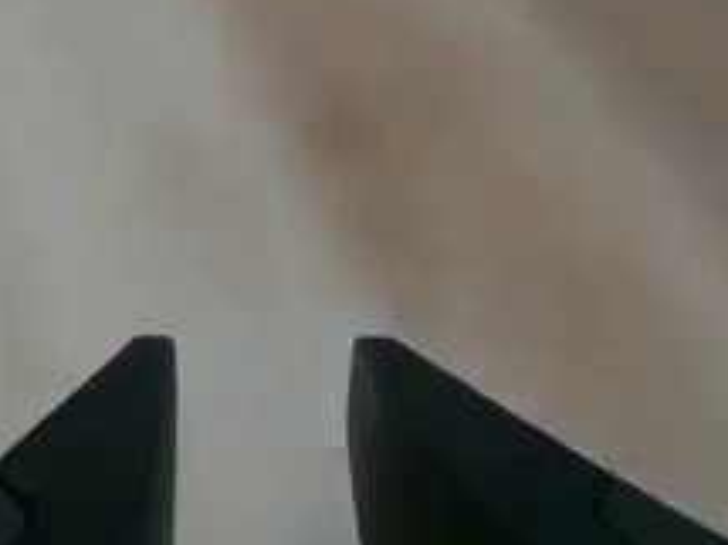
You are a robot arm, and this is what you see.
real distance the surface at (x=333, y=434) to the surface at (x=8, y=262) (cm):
5.5
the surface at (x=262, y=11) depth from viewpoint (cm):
18.6
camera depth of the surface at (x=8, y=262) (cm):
15.4
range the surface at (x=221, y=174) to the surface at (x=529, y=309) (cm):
4.9
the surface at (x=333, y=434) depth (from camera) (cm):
13.7
